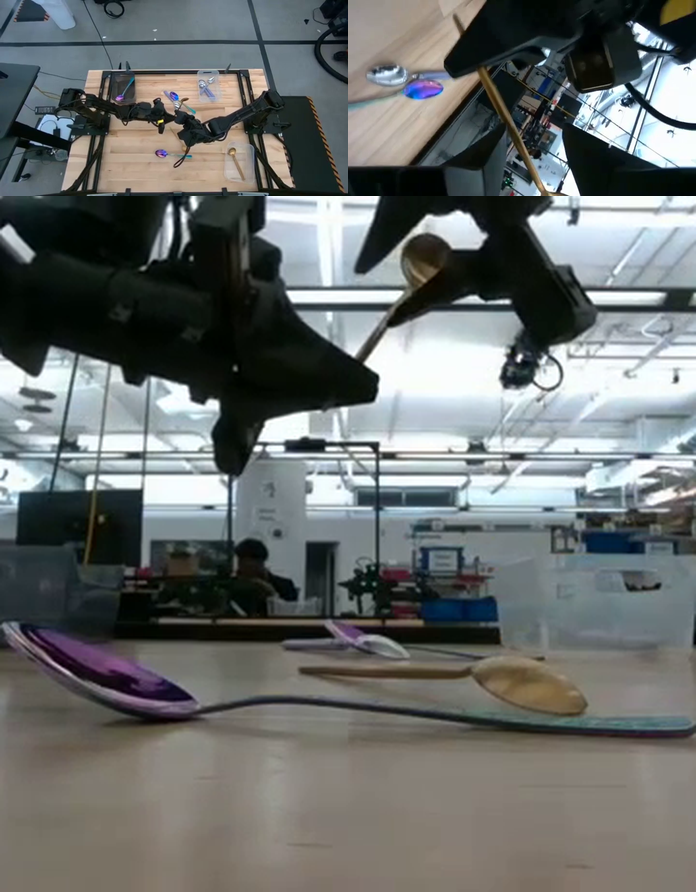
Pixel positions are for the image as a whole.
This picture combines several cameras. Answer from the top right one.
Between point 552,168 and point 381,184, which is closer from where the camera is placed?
point 381,184

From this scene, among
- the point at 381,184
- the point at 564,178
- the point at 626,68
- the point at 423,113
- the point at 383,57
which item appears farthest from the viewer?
the point at 564,178

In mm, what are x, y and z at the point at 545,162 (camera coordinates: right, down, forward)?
(476, 1227, 3394)

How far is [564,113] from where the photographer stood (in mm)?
3224

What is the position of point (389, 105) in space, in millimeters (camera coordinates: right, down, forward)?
(-213, 10, 283)

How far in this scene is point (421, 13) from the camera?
0.25 metres

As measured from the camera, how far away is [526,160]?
0.12 meters

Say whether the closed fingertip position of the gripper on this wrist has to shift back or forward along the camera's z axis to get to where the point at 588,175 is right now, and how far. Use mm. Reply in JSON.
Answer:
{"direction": "back", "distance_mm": 32}

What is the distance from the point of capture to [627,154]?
0.220ft

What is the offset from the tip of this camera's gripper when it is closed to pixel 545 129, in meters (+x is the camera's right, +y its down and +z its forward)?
(0.427, 0.524, 3.095)

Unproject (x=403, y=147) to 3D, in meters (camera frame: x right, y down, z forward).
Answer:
(-0.251, 0.103, 0.373)

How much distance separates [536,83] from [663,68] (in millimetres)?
2631

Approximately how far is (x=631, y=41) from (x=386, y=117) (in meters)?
0.36

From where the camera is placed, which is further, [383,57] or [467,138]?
[467,138]

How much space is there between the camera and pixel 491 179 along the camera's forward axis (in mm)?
68

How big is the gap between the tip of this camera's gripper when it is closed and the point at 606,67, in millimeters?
79

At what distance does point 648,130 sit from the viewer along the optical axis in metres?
2.97

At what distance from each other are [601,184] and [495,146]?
44 millimetres

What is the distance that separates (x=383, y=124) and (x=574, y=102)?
330.4 cm

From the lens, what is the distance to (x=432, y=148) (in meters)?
0.45

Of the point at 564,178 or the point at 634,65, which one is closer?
the point at 634,65

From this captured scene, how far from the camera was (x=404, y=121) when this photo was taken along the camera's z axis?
1.098 ft

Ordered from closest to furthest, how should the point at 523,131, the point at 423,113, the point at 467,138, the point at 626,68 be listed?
the point at 626,68, the point at 423,113, the point at 523,131, the point at 467,138

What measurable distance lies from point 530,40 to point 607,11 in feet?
0.20

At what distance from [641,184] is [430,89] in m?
0.33

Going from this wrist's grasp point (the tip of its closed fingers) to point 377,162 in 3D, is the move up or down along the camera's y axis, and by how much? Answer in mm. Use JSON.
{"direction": "down", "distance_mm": 101}

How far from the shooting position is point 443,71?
0.36m
